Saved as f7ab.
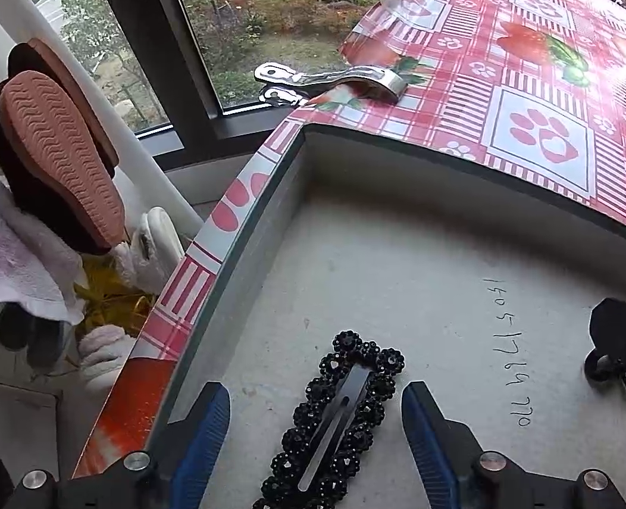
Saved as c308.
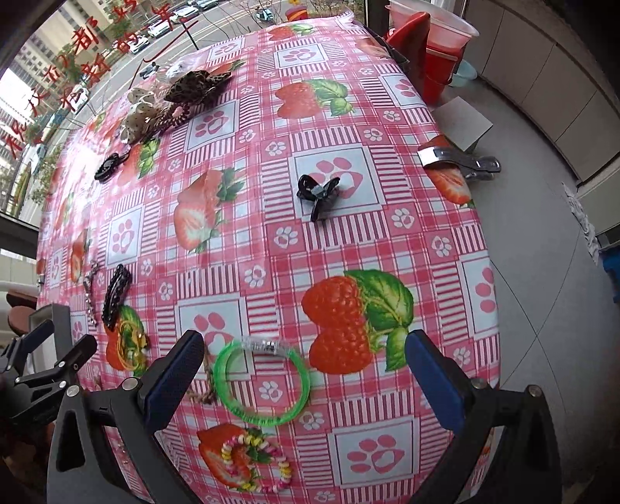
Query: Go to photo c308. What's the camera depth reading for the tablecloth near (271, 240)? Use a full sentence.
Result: Relative to the camera, the tablecloth near (271, 240) sits at a depth of 19.8 cm.
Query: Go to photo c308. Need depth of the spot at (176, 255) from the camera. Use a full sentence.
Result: The spot at (176, 255) is at a depth of 21.3 cm.
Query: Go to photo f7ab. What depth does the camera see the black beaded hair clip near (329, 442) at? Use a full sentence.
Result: The black beaded hair clip near (329, 442) sits 11.9 cm from the camera.
